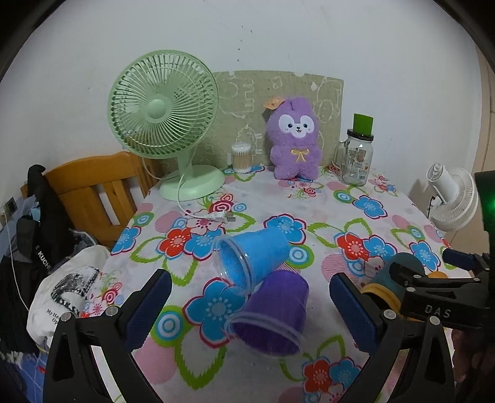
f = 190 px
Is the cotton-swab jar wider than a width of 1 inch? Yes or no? Yes
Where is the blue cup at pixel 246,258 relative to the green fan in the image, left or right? Right
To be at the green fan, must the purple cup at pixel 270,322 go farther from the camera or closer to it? Farther
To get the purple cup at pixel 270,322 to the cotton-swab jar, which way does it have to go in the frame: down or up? Up
